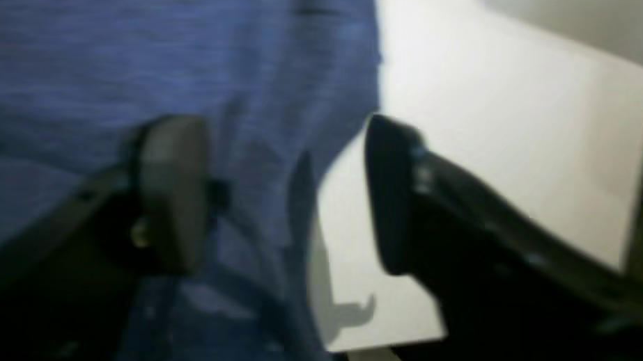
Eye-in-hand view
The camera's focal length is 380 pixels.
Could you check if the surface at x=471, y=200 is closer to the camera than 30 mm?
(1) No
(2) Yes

1

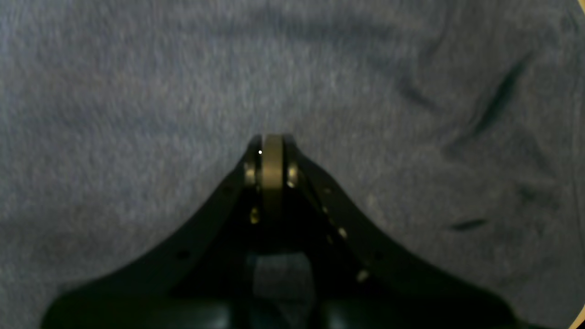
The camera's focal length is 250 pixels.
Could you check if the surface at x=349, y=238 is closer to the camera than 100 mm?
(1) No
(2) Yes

2

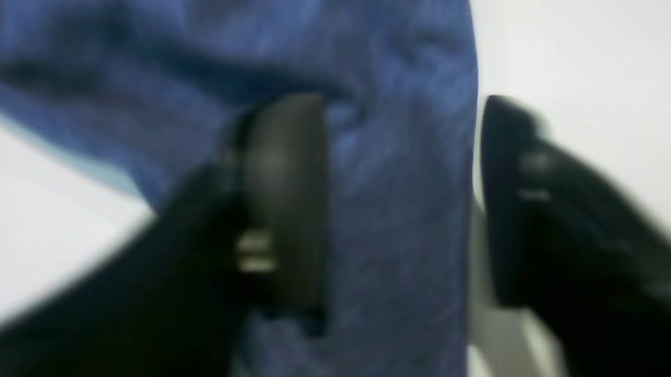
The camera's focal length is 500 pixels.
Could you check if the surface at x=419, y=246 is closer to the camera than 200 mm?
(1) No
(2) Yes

2

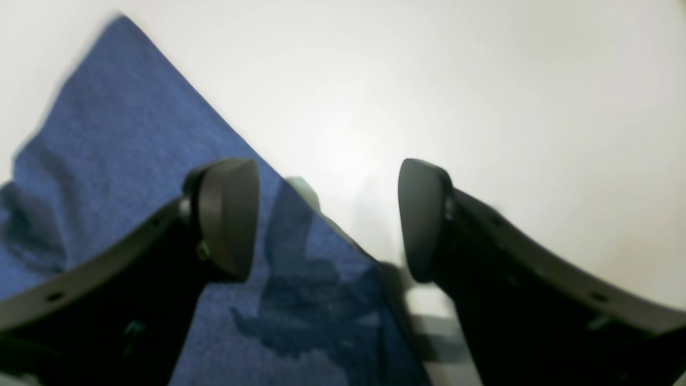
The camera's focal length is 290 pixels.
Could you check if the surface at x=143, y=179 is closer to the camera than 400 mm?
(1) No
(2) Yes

2

